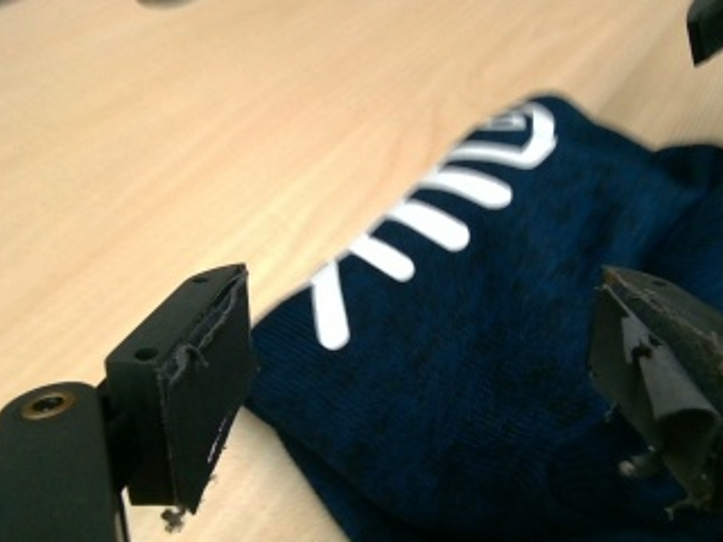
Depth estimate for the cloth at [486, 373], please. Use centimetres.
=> Approx. 16.0 cm
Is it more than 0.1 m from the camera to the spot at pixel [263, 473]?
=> Yes
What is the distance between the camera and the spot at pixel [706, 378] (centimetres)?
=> Approx. 6.6 cm
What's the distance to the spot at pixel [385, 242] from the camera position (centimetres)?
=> Approx. 18.9 cm
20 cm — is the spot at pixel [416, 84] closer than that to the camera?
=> No
